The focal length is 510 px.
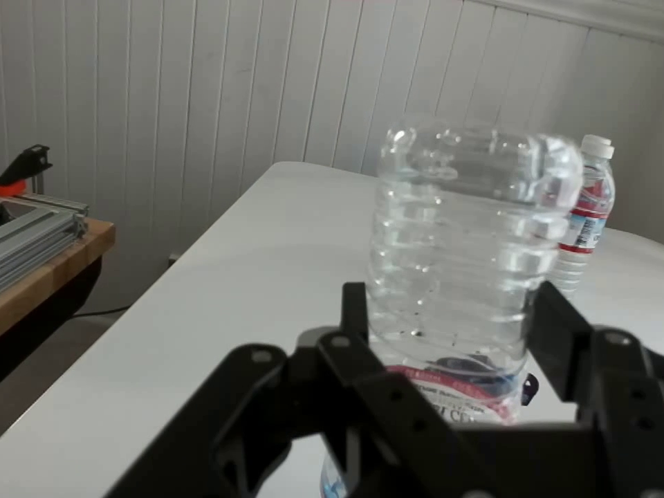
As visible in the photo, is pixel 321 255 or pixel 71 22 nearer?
pixel 321 255

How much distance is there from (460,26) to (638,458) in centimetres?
136.2

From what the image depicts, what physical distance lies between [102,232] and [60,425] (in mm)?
388

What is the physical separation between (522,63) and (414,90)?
0.934 feet

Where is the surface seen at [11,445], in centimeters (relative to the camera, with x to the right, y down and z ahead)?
(-17.0, 10.4, 27.7)

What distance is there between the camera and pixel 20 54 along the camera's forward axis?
1347mm

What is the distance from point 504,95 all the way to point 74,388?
1.27 meters

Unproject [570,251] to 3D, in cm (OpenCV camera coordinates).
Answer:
(22.6, 0.2, 47.2)

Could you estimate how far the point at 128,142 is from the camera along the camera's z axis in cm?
142.2

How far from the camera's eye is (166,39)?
51.51 inches

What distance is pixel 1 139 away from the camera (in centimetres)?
144.6

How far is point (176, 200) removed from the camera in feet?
4.86

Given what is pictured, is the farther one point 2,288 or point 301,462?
point 2,288

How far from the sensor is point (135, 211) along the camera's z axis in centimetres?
150.4

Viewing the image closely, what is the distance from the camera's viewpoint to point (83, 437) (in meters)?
0.29

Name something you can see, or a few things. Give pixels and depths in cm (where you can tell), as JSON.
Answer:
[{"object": "wooden bench", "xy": [47, 270], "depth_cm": 53.6}, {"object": "bottle", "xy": [456, 256]}]

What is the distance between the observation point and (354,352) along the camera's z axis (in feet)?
0.39

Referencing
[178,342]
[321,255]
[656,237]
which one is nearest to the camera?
[178,342]
